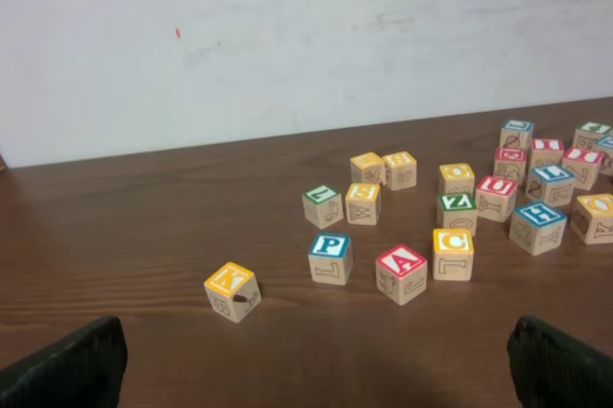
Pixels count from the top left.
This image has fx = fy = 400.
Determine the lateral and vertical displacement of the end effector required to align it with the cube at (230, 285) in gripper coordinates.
left by 6.4 centimeters, down by 12.4 centimeters
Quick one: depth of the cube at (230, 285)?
30.8 centimeters
